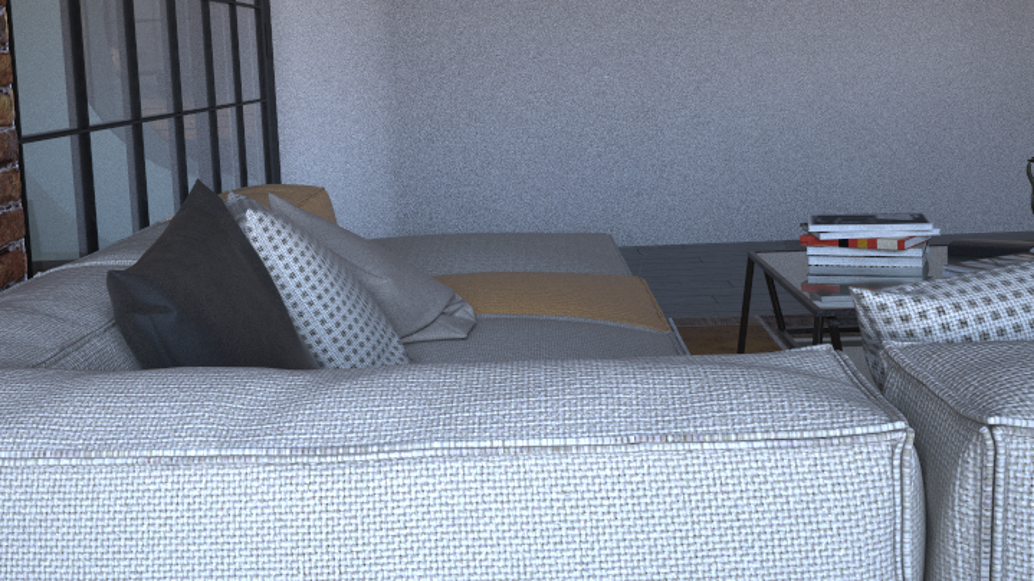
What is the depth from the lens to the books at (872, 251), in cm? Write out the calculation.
Edges: (806, 248), (922, 251)
True size parallel to the image plane: about 27.2 cm
Apparent size = sqrt((922 - 806)^2 + (251 - 248)^2) = 116 px
Focal length: about 1280 px
Distance from the camera = focal length * true size / apparent size = 1280 * 27.2 / 116 = 300.1 cm
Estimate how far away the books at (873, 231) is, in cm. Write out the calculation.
Edges: (808, 232), (938, 230)
True size parallel to the image plane: about 30.8 cm
Apparent size = sqrt((938 - 808)^2 + (232 - 230)^2) = 130 px
Distance from the camera = focal length * true size / apparent size = 1280 * 30.8 / 130 = 303.3 cm
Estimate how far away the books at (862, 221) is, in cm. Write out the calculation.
Edges: (805, 223), (931, 223)
True size parallel to the image plane: about 29.6 cm
Apparent size = 931 - 805 = 126 px
Distance from the camera = focal length * true size / apparent size = 1280 * 29.6 / 126 = 300.7 cm
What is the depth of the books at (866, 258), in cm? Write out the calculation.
Edges: (808, 257), (924, 257)
True size parallel to the image plane: about 27.5 cm
Apparent size = 924 - 808 = 116 px
Distance from the camera = focal length * true size / apparent size = 1280 * 27.5 / 116 = 303.4 cm
